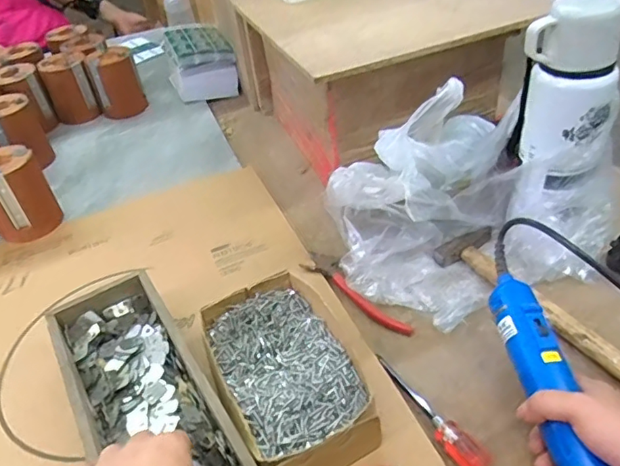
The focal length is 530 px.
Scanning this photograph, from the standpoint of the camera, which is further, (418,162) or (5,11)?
(5,11)

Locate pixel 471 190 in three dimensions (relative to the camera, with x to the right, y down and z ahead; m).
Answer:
(0.176, -0.046, 0.579)

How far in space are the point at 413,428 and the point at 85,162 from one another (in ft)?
2.111

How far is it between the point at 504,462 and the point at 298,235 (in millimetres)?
334

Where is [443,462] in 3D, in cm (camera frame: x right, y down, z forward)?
(10.5, 18.1, 41.7)

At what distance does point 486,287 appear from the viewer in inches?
21.94

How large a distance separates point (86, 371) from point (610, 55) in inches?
21.14

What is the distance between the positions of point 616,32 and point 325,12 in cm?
33.7

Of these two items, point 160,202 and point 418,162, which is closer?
point 418,162

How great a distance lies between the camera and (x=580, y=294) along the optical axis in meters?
0.533

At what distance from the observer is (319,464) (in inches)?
15.09

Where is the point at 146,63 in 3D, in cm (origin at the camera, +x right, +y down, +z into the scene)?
(-32.6, -33.8, 106.0)

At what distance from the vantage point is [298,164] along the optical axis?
0.779 metres

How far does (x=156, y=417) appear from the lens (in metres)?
0.445

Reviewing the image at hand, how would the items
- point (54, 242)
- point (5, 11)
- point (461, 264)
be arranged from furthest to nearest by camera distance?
point (5, 11) → point (54, 242) → point (461, 264)

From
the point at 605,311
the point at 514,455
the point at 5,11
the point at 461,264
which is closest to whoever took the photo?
the point at 514,455

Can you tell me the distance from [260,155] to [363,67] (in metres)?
0.319

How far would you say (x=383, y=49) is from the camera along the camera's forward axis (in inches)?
21.72

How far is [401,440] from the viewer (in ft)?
1.435

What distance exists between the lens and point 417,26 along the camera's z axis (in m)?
0.592

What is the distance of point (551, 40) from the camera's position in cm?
46.5

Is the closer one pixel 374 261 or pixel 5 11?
pixel 374 261

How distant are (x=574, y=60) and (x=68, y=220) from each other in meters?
0.621
